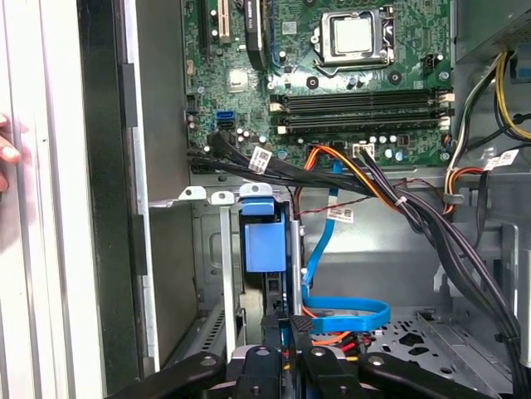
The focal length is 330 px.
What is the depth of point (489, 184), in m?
0.240
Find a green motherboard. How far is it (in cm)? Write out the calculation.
Pixel: (224, 83)
Edges: (186, 83), (450, 83)
Size in the image = 450 − 186 = 264 px
Actual size ≈ 24.7 cm
Depth = focal length × actual size ÷ size in the image = 330 × 24.7 ÷ 264 = 30.9 cm
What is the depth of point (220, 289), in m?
0.339
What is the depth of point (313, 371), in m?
0.101
